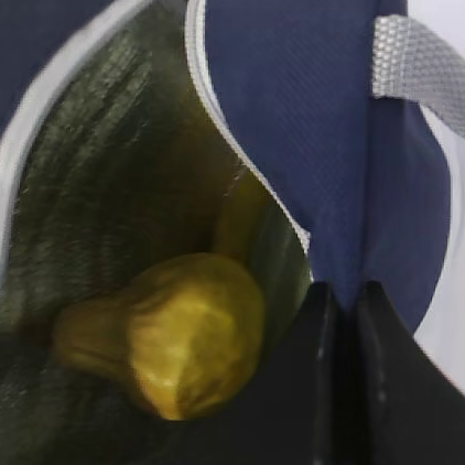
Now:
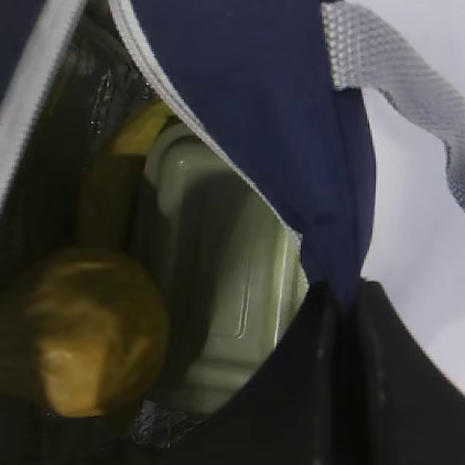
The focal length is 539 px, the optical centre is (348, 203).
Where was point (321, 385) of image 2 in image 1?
on the gripper
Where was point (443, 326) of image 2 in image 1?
out of view
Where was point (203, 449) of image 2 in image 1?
on the gripper
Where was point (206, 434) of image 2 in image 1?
on the gripper
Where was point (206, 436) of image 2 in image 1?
on the gripper
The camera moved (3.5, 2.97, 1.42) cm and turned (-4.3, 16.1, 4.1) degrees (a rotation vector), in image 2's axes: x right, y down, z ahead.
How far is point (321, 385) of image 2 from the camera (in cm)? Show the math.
Match in image 1: it moves with the camera, so can't triangulate
Estimated depth ≈ 7.8 cm
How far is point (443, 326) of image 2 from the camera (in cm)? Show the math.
Match in image 1: out of view, so can't triangulate
Estimated depth ≈ 33.9 cm
